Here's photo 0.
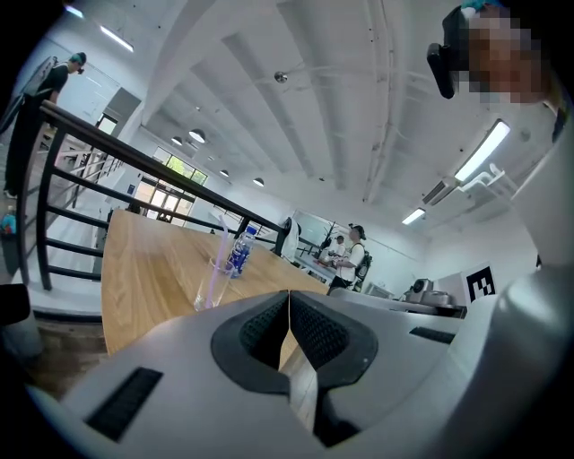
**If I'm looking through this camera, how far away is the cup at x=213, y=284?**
around 26 cm

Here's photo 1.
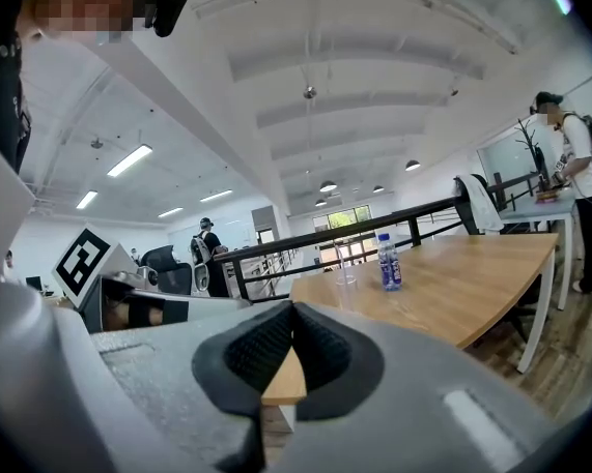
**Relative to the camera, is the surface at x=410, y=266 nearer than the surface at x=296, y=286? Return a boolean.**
true

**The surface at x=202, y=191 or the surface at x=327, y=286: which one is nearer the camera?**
the surface at x=327, y=286

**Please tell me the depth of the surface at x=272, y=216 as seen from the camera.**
around 568 cm

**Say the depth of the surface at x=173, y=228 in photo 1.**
around 532 cm

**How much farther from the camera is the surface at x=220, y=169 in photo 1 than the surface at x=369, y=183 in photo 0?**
66 cm

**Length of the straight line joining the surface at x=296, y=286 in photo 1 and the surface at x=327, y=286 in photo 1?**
around 20 cm

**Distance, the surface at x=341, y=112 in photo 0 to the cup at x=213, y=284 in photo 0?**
around 352 cm

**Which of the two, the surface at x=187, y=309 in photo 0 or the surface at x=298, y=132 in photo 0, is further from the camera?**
the surface at x=298, y=132 in photo 0

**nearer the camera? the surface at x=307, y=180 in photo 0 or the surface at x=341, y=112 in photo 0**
the surface at x=341, y=112 in photo 0

